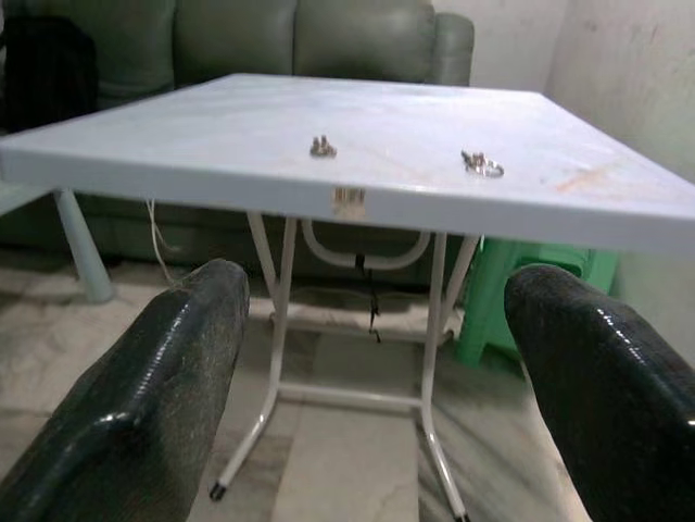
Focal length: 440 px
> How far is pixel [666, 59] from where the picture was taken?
Approximately 1029 millimetres.
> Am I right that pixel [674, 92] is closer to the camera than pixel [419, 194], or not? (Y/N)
N.
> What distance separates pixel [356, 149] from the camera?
Approximately 527 millimetres.
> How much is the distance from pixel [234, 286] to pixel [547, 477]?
Approximately 1049 millimetres.
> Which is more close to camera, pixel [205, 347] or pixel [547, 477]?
Pixel [205, 347].
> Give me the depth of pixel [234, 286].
Approximately 92 millimetres.
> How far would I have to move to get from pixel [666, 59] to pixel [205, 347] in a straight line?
Approximately 1301 millimetres.
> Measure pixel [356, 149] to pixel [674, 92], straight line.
Approximately 872 millimetres.
